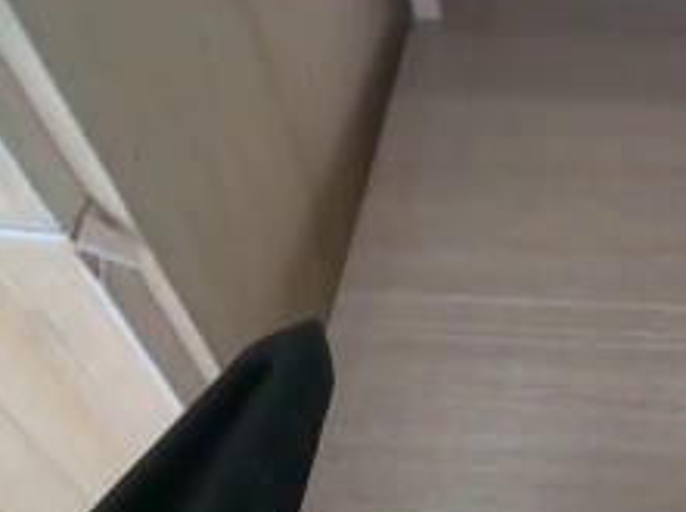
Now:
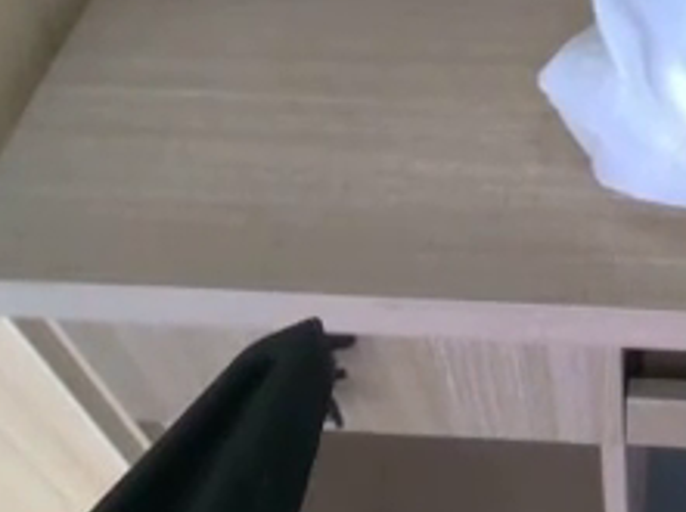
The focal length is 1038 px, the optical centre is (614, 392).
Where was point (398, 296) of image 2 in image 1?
out of view
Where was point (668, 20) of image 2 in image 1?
out of view
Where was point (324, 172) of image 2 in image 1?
out of view
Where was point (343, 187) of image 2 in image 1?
out of view
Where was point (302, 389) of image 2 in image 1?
on the gripper
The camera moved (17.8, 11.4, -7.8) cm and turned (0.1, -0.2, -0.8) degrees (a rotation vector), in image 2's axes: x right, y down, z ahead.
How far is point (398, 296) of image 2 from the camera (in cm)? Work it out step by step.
In image 1: out of view, so can't triangulate
Estimated depth: about 45.2 cm
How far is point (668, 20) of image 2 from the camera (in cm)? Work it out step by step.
In image 1: out of view, so can't triangulate
Estimated depth: about 44.1 cm
